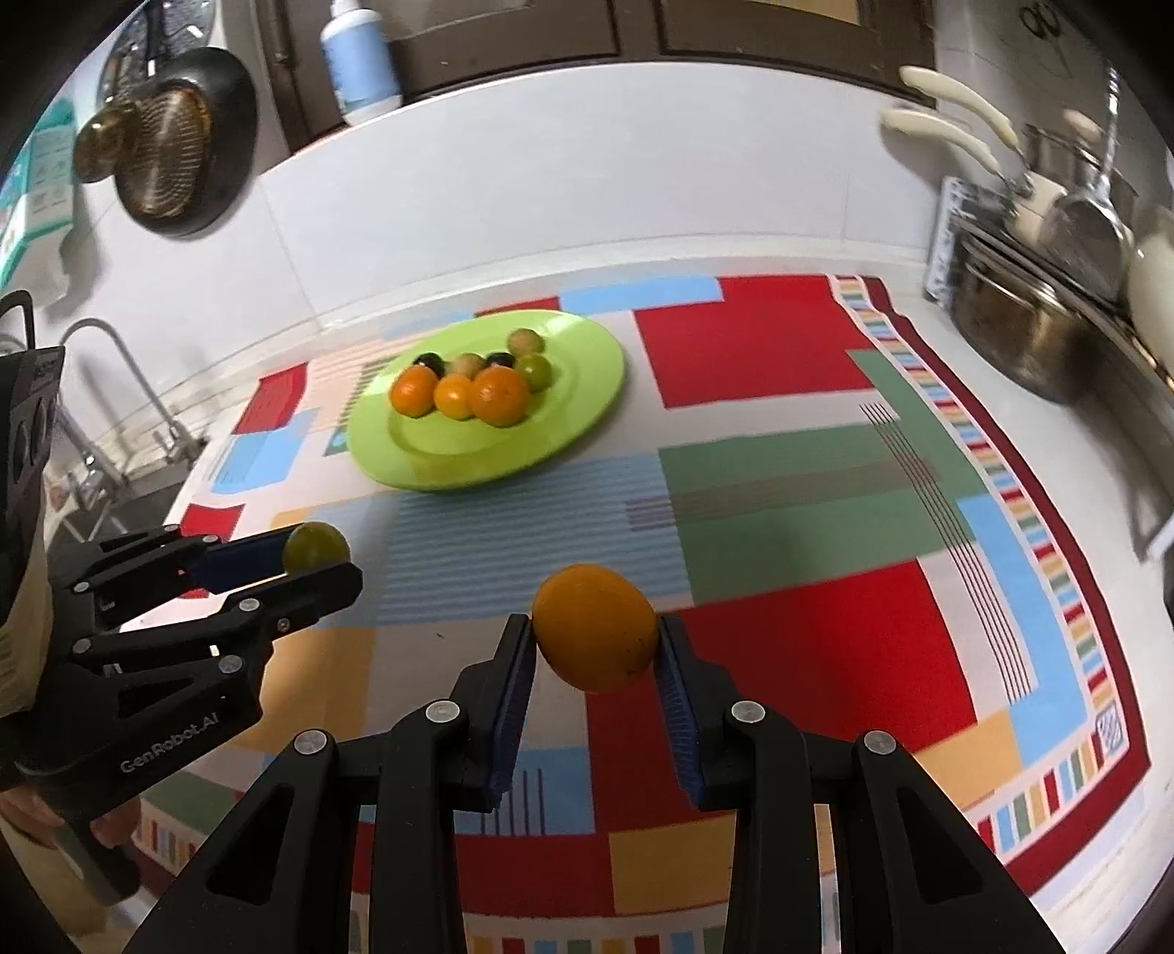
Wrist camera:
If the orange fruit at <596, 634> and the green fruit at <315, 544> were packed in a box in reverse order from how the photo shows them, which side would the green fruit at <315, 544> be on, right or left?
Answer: right
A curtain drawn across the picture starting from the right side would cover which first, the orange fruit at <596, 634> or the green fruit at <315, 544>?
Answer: the orange fruit
